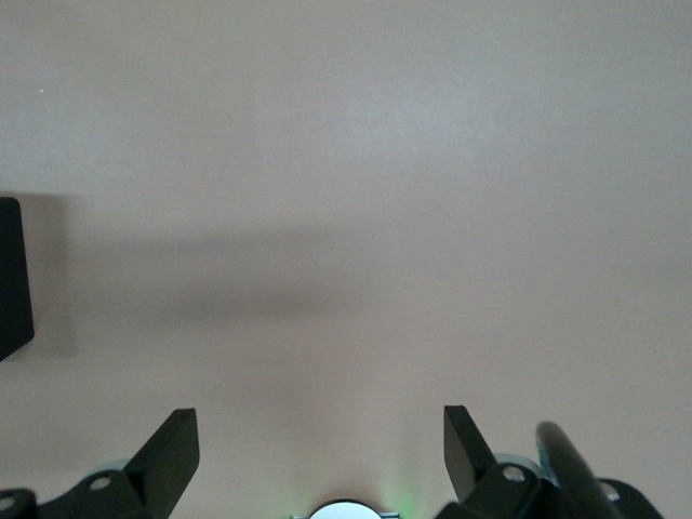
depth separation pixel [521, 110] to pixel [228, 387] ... 9.8cm
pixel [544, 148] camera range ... 58.1cm
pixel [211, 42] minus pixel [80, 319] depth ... -9.0cm
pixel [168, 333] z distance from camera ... 64.9cm
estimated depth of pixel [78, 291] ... 63.6cm
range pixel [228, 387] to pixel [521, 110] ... 60.1cm
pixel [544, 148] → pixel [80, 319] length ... 73.7cm
